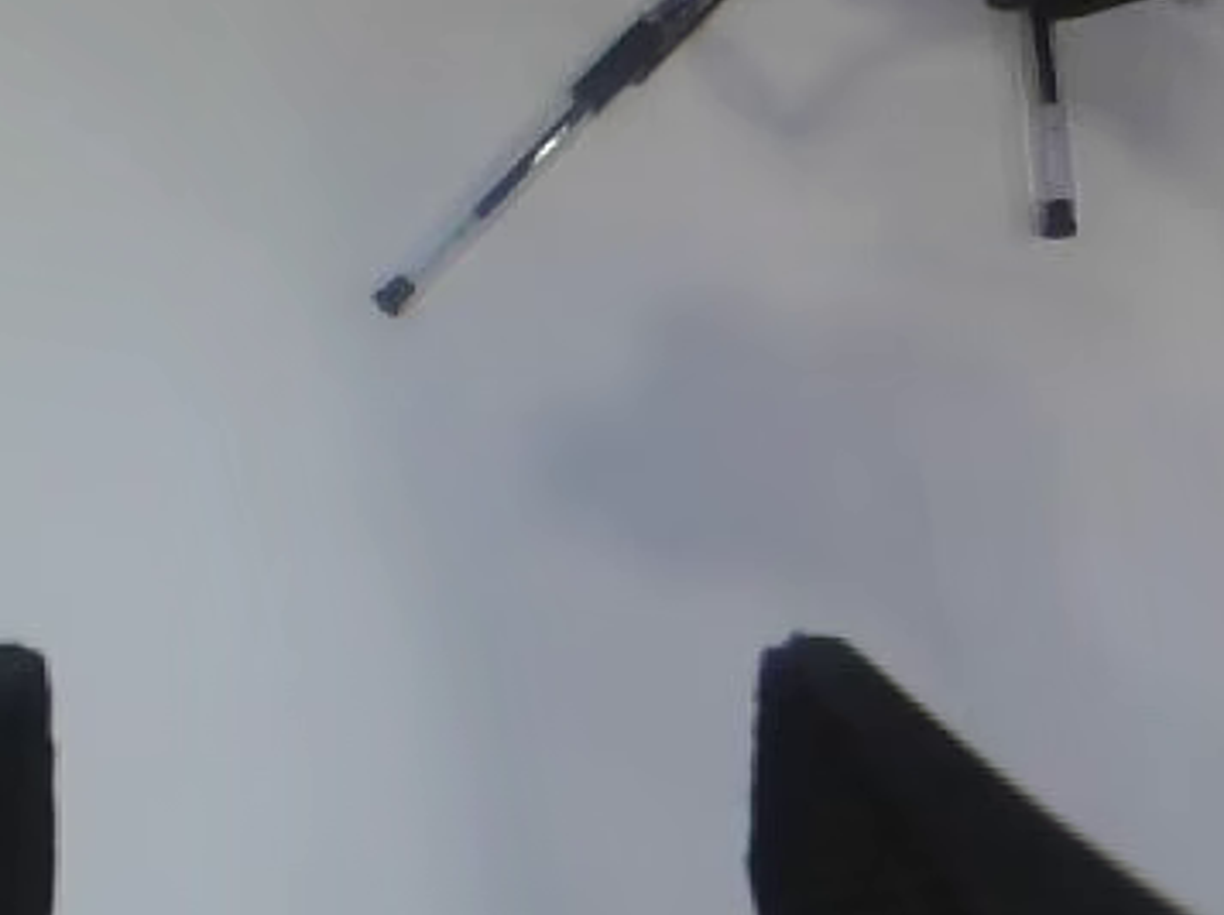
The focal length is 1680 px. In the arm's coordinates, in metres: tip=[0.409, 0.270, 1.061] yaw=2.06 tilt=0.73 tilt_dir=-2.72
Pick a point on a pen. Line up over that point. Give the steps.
Pen: pixel (663, 29)
Going straight down, the gripper lands at: (306, 889)
Error right in the image ≈ 0.094 m
Error up in the image ≈ 0.228 m
Image right, in the arm's axes = (cos(yaw), sin(yaw)) = (cos(2.06), sin(2.06)) = (-0.470, 0.883)
Image up, in the arm's axes = (-sin(yaw), cos(yaw)) = (-0.883, -0.470)
Move = error right × image right + error up × image up = 0.094 × (-0.470, 0.883) + 0.228 × (-0.883, -0.470) = (-0.246, -0.024) m
Goal = tip + move = (0.409, 0.270) + (-0.246, -0.024) = (0.163, 0.246) m
Distance to move = √((-0.246)² + (-0.024)²) = 0.247 m
Lined up already (within 0.02 m)? 0.247 ≥ 0.02, so no
